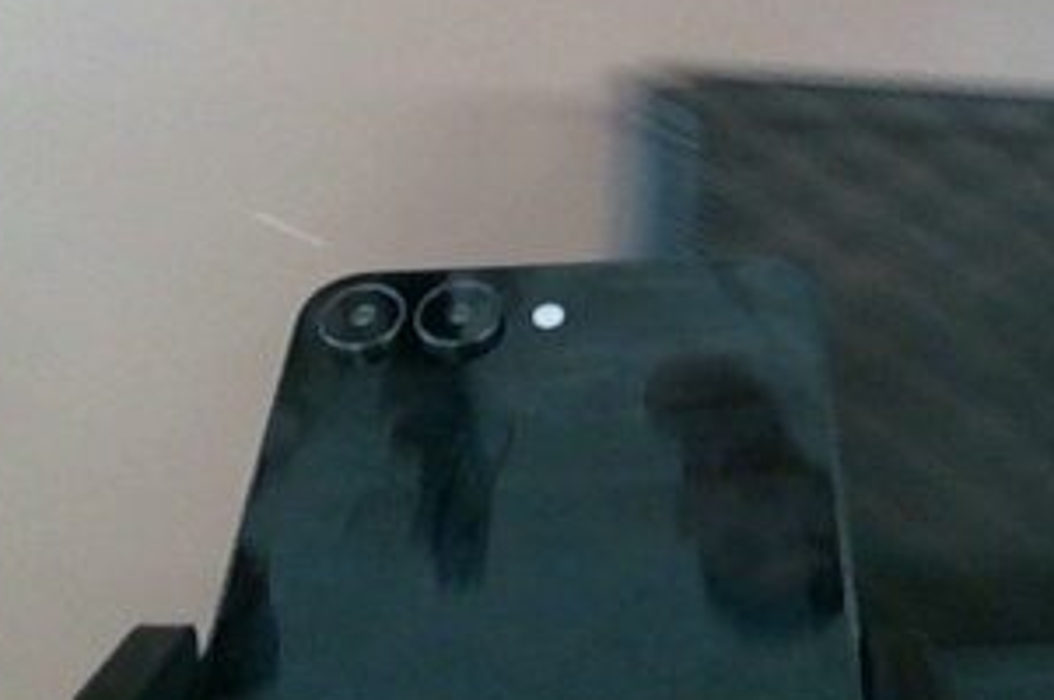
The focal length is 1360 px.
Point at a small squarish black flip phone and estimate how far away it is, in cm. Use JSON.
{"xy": [527, 659], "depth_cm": 14.0}
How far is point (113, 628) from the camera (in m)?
0.417
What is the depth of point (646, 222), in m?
0.444
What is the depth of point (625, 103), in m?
0.441
